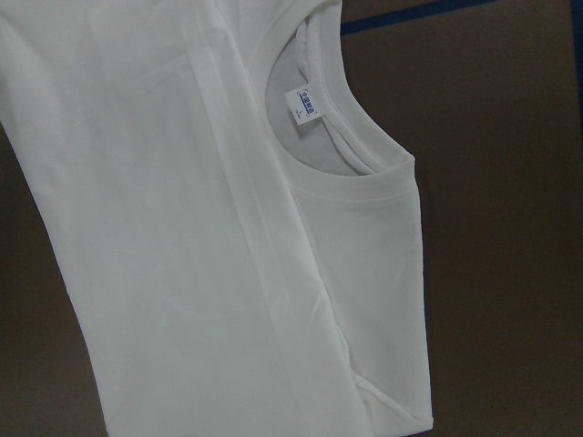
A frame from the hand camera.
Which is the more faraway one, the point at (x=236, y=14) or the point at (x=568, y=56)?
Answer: the point at (x=236, y=14)
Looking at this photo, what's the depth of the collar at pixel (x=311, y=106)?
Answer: 35.3 centimeters
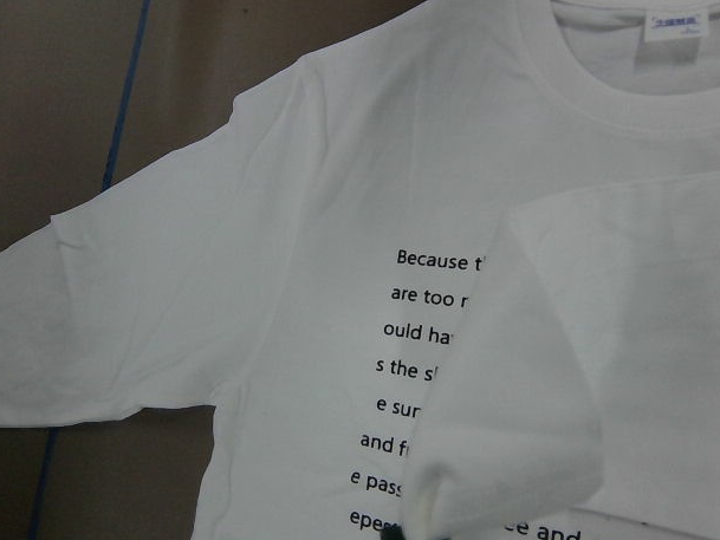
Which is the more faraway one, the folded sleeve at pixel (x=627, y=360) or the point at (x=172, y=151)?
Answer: the point at (x=172, y=151)
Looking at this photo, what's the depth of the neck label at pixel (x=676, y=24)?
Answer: 29.3 centimeters
